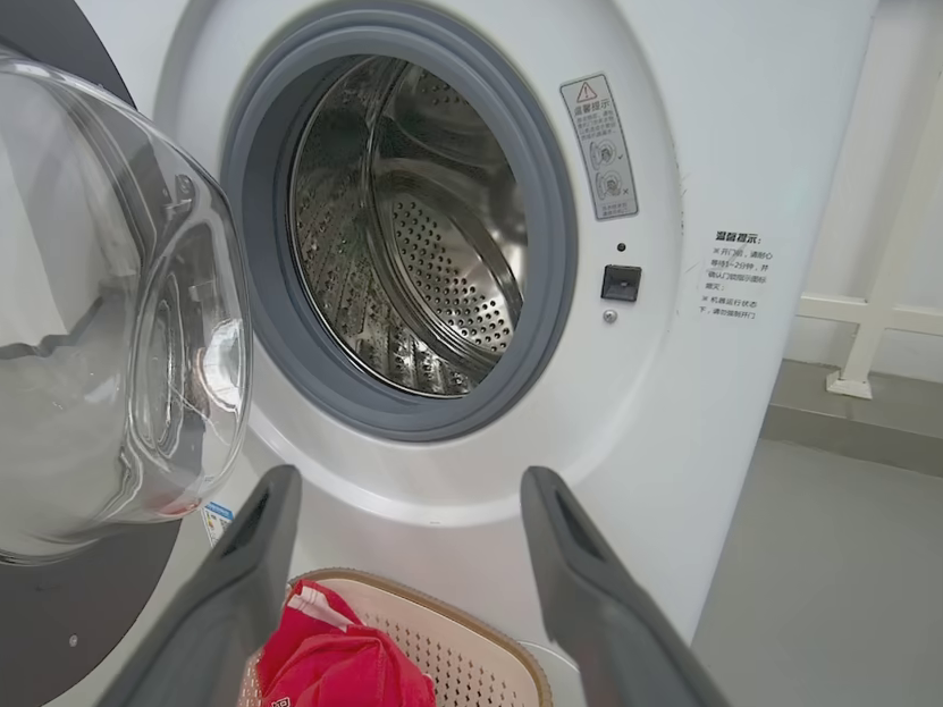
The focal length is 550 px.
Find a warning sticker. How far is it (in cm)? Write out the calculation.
Position in the image: (588, 93)
Edges: (582, 79), (621, 215)
Size in pixels = √((621 - 582)² + (215 - 79)²) = 141 px
Real size ≈ 8.2 cm
Distance from the camera = focal length × real size / size in pixels = 550 × 8.2 / 141 = 32.0 cm
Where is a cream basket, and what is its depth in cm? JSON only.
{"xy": [491, 689], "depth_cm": 50.5}
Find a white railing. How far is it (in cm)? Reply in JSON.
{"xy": [875, 311], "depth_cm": 90.7}
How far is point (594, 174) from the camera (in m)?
0.34
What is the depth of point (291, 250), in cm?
57.9
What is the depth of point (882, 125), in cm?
85.6
